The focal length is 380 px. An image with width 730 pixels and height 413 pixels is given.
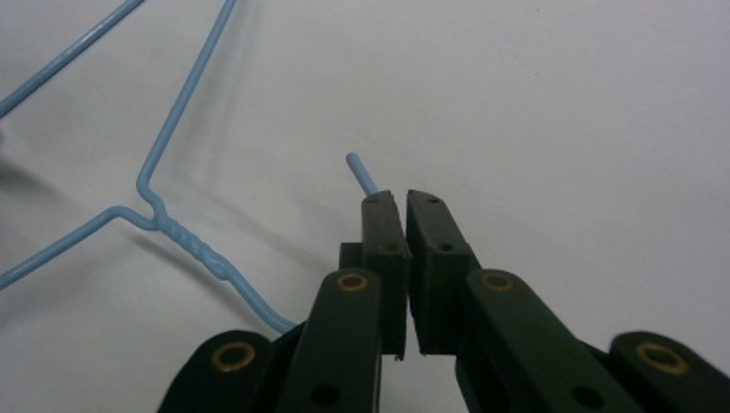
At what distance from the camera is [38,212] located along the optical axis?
0.516 ft

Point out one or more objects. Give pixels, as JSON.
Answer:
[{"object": "hanger", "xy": [173, 228]}]

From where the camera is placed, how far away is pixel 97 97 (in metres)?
0.179

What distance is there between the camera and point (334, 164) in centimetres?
17.0

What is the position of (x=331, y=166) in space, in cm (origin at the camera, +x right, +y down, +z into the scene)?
(-1.5, -1.8, 17.0)

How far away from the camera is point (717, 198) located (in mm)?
173

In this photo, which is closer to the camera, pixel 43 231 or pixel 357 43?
pixel 43 231

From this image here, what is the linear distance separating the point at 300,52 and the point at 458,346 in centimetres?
16.8

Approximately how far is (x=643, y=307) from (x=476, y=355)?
127 mm

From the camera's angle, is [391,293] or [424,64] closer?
[391,293]

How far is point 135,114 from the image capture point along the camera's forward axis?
176mm

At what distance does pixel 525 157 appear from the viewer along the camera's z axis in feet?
0.578

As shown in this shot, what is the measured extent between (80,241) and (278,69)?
117mm

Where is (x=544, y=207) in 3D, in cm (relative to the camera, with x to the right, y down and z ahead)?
(8.1, 0.1, 16.7)

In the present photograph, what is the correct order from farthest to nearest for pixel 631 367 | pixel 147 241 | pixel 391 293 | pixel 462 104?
pixel 462 104 > pixel 147 241 > pixel 391 293 > pixel 631 367

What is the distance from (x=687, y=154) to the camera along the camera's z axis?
181mm

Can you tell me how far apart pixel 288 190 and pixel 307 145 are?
0.94 inches

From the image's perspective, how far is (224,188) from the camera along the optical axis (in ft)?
0.539
